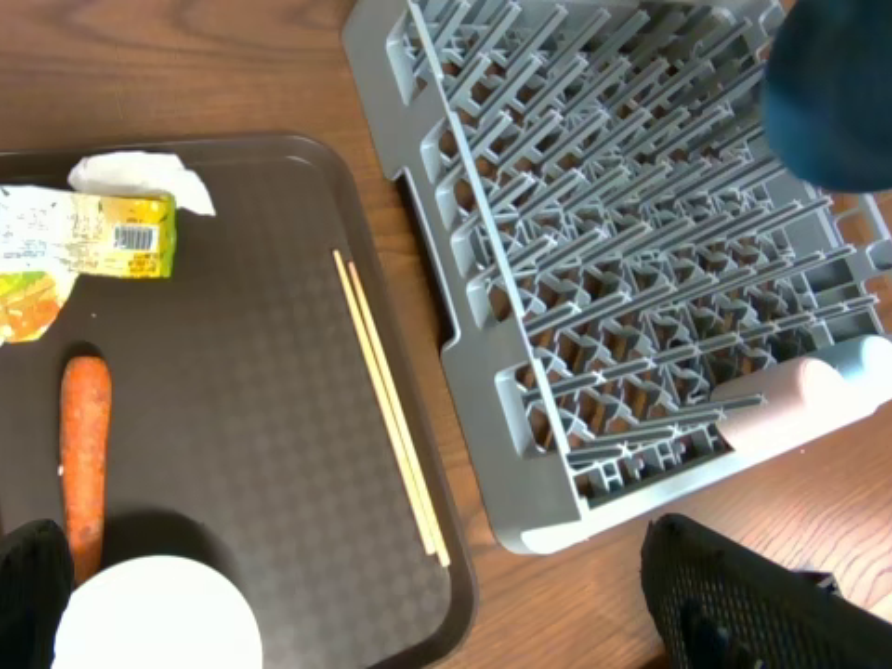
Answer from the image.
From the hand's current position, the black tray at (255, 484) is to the left.
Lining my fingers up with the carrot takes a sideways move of 16.5 cm left.
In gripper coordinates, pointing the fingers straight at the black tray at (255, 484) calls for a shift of 7.0 cm left and 20.1 cm down.
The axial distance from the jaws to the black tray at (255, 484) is 25.4 cm.
